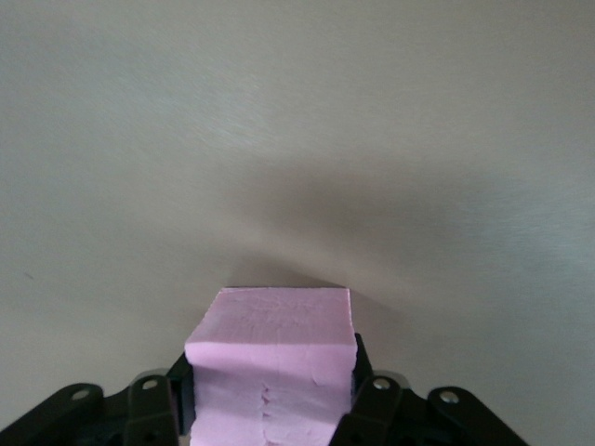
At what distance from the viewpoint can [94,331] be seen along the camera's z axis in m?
0.192

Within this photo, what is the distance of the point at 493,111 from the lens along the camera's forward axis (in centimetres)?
16.2

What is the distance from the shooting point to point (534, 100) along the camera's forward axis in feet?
0.526

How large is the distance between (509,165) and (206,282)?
156mm

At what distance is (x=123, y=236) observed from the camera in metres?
0.182

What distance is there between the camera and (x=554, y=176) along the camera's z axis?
0.165 metres

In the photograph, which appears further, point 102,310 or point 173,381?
point 102,310

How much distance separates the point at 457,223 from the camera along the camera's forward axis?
17.1 cm

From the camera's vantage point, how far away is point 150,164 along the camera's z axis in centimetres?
17.6

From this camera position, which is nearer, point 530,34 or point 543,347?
point 530,34

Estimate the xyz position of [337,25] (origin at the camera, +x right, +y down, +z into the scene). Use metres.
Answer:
(0.016, -0.090, 0.160)

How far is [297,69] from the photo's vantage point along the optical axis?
0.539ft

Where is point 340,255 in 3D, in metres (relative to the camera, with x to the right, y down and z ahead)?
(0.020, 0.014, 0.177)

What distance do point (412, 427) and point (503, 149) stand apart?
12.8 cm

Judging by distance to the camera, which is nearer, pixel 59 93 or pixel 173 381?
pixel 173 381

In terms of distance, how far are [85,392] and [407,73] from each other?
173 mm

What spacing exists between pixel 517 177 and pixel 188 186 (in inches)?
6.14
